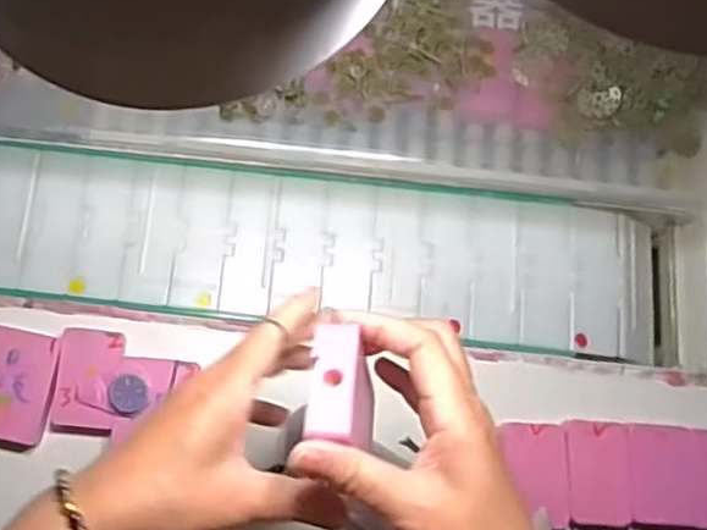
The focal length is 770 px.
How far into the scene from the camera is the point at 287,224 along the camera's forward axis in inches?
23.56

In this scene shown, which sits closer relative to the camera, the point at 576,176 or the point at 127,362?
the point at 127,362

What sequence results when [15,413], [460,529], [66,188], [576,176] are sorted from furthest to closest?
[576,176]
[66,188]
[15,413]
[460,529]

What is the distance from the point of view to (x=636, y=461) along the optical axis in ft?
1.93

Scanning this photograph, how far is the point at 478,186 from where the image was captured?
63.2 centimetres

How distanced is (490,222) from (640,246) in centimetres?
12.7

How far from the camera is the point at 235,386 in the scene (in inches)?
14.24

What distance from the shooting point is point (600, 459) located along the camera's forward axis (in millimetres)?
584

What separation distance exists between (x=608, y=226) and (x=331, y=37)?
0.51 metres

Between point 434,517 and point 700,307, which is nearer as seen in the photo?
point 434,517

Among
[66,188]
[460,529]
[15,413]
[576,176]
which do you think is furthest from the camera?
[576,176]

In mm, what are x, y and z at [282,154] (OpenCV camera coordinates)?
(-58, -89, 612)

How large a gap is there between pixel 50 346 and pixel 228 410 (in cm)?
24.4

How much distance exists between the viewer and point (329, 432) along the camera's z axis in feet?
1.12

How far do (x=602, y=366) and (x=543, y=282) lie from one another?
7.7 centimetres

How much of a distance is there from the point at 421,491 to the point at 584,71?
32.6cm

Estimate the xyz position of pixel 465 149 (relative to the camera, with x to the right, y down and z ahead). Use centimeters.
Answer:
(8.9, -9.5, 64.5)

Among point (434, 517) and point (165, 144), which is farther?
point (165, 144)

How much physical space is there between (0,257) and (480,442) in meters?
0.39

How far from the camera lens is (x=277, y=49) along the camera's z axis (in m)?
0.17

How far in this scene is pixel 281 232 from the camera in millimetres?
596

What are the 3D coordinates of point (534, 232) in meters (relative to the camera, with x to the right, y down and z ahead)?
(0.137, -0.026, 0.624)

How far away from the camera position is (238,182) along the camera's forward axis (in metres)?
0.60
